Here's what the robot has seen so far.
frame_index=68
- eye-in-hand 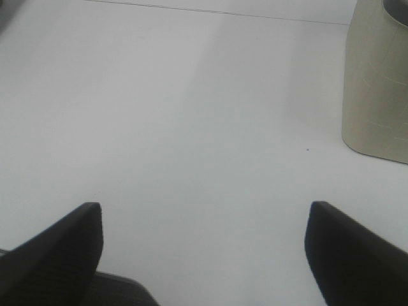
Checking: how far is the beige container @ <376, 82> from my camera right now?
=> 36.5 centimetres
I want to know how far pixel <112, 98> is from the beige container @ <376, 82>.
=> 37.6 centimetres
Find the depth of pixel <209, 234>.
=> 36.9 centimetres
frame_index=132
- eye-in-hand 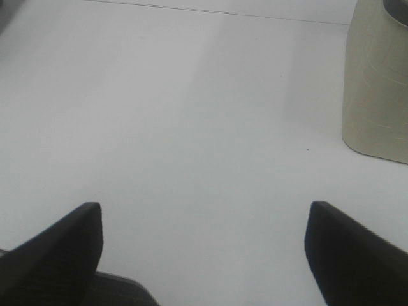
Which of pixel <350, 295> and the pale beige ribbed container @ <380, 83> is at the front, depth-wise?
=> pixel <350, 295>
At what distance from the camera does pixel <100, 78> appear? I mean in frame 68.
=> 54.8 centimetres
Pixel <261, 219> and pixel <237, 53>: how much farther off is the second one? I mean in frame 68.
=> 21.5 centimetres
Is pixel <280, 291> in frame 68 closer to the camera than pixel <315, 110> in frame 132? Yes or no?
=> yes
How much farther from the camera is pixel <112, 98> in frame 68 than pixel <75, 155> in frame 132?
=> 7.4 centimetres
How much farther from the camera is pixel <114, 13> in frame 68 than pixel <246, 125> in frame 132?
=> 20.4 centimetres
